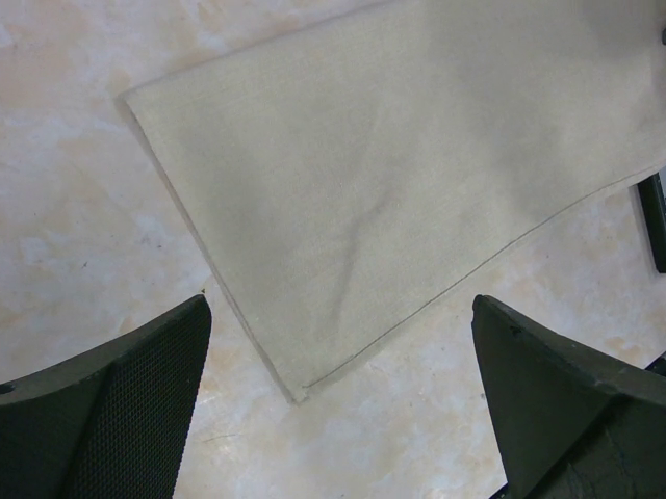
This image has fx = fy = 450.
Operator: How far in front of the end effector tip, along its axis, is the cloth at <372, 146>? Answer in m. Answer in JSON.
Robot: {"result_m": 0.21}
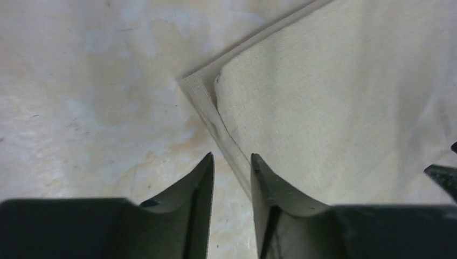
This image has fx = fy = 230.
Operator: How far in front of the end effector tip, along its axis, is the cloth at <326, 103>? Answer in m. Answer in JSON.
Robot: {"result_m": 0.07}
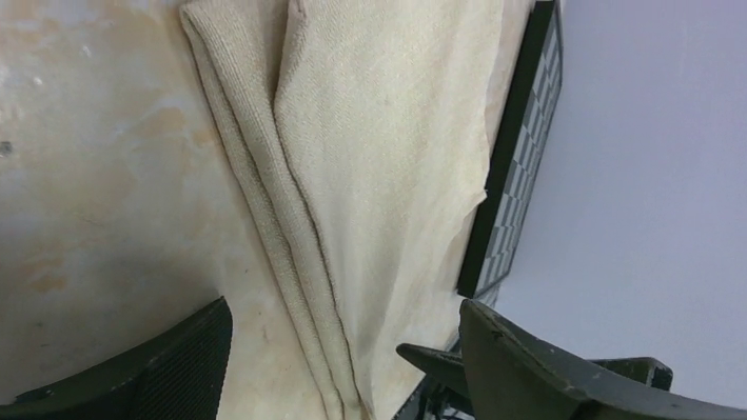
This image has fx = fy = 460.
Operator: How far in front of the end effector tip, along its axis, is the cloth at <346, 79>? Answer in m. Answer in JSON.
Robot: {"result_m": 0.08}
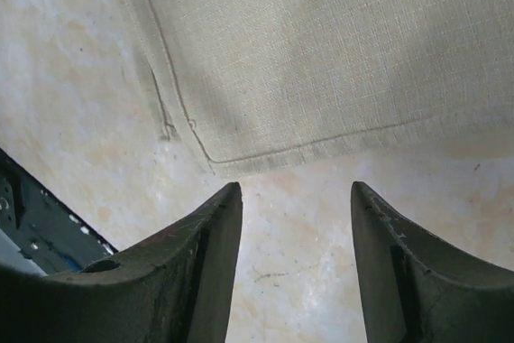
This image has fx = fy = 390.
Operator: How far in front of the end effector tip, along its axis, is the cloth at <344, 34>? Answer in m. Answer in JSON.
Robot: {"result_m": 0.06}
